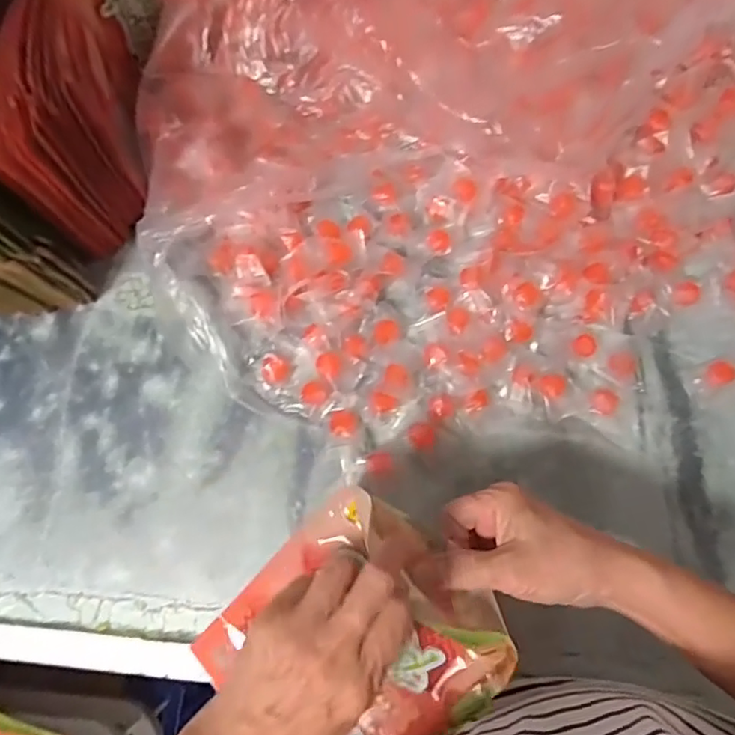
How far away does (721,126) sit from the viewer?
0.459 meters

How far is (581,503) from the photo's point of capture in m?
0.427

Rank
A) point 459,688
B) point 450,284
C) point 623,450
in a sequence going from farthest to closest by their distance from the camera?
point 450,284
point 623,450
point 459,688

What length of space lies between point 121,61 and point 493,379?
0.406 metres

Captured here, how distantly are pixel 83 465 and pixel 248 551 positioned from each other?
15.6 centimetres

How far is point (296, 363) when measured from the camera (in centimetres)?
47.5

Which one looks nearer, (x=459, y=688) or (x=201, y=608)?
(x=459, y=688)

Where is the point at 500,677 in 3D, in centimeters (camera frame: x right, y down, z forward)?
(7.8, 17.8, 31.2)

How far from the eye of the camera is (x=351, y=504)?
0.351 metres

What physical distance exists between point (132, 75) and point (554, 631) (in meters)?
0.574

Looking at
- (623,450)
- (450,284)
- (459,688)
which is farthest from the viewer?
(450,284)

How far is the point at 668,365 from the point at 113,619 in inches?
19.09

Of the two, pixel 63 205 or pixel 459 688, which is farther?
pixel 63 205

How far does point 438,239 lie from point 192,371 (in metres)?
0.236

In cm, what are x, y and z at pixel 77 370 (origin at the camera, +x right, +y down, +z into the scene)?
(-24.3, 0.3, 50.6)

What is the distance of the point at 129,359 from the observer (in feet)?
1.649

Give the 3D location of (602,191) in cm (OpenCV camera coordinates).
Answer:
(20.3, -14.9, 45.9)

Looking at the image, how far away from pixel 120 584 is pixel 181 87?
400 millimetres

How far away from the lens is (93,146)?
0.435 meters

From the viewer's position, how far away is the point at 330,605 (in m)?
0.285

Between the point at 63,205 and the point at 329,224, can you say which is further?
the point at 329,224

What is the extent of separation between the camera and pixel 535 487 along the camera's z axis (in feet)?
1.422

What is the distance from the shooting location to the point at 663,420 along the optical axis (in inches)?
17.06
